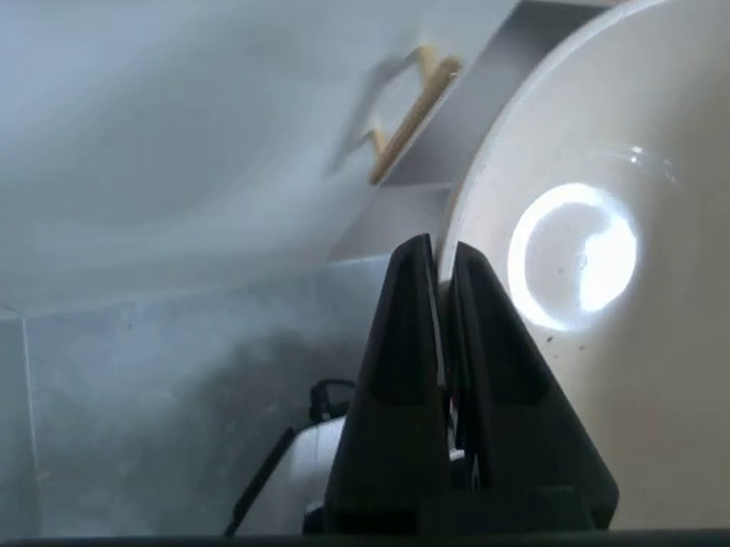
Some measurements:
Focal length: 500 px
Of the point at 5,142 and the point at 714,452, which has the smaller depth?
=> Of the point at 714,452 and the point at 5,142, the one nearer the lens is the point at 714,452.
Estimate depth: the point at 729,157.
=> From the viewpoint of this photo, the point at 729,157 is 14.5 centimeters away.
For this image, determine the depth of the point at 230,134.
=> Seen from the camera, the point at 230,134 lies at a depth of 33.2 centimeters.
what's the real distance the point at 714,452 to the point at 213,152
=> A straight line from the point at 714,452 to the point at 213,152 would be 32.8 centimeters long.
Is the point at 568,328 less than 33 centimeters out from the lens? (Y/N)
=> Y
